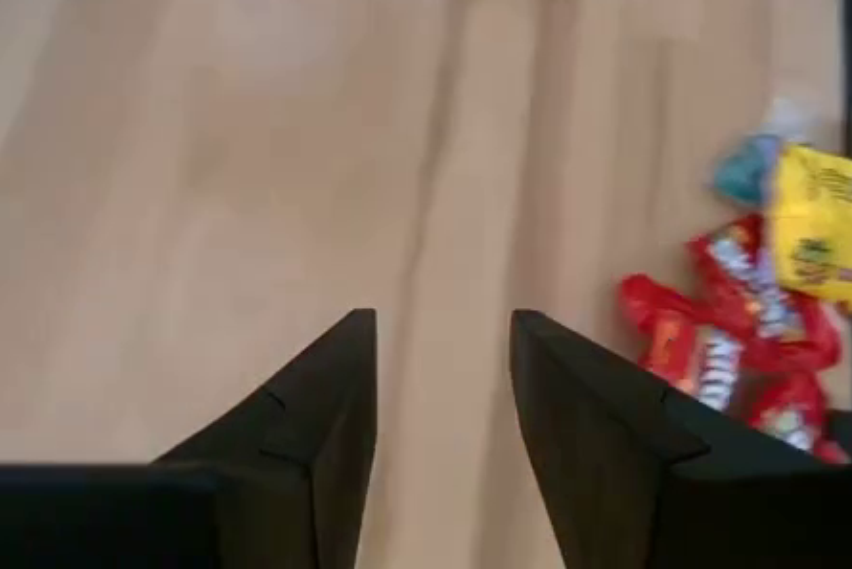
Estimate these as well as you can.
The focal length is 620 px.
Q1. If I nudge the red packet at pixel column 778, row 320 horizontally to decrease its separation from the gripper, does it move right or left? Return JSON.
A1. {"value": "left"}

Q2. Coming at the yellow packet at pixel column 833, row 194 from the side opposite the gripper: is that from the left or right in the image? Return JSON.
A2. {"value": "right"}

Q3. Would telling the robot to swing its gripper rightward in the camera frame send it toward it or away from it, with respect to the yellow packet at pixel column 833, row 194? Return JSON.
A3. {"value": "toward it"}

